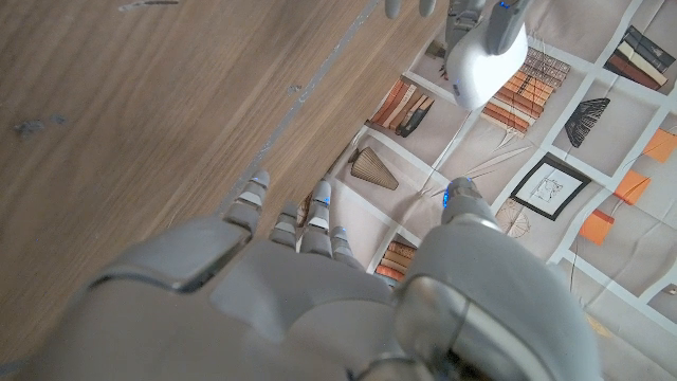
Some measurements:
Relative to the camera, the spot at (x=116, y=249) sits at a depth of 26.5 centimeters.
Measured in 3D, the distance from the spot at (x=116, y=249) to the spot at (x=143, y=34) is 21.8 centimeters.
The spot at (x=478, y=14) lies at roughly 15.9 centimeters from the camera.
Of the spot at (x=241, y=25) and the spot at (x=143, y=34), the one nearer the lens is the spot at (x=143, y=34).
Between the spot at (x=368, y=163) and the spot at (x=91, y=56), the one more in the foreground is the spot at (x=91, y=56).
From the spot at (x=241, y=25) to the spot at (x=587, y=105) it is 68.0 centimeters.
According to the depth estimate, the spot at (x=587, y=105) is 50.2 centimeters from the camera.
